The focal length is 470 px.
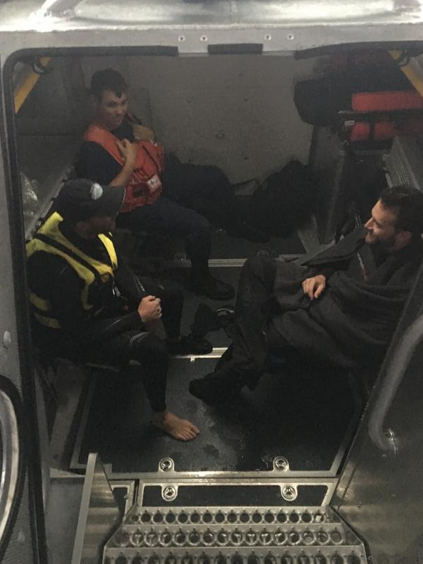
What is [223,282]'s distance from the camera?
9.28ft

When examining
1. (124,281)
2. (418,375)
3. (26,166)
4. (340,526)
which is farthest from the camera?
(26,166)

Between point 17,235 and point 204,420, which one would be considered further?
point 204,420

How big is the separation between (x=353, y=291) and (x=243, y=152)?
1627mm

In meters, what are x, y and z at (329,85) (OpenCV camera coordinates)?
(0.62, -1.03, 2.42)

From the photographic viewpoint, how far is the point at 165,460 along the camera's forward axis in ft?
6.75

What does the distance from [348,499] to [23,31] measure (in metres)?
1.77

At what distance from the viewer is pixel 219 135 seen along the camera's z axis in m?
3.10

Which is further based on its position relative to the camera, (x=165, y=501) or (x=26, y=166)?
(x=26, y=166)

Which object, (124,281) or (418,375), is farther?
(124,281)

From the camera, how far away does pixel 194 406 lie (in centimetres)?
224

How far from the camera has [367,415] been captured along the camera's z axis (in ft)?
4.80

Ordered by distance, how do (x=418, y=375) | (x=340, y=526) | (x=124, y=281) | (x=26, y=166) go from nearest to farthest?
1. (x=418, y=375)
2. (x=340, y=526)
3. (x=124, y=281)
4. (x=26, y=166)

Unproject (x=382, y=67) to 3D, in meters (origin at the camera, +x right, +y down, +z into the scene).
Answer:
(0.86, -1.09, 2.35)

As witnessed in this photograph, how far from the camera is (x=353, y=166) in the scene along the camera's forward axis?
8.17 ft

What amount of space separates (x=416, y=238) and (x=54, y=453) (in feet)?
5.71

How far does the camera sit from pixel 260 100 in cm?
296

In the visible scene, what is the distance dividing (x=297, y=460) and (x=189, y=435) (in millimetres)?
485

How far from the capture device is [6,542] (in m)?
1.06

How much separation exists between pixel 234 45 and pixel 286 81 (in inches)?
75.5

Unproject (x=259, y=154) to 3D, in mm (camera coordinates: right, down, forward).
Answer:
(328, -876, 3190)

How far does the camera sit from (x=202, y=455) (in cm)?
208

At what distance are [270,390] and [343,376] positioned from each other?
0.38 meters
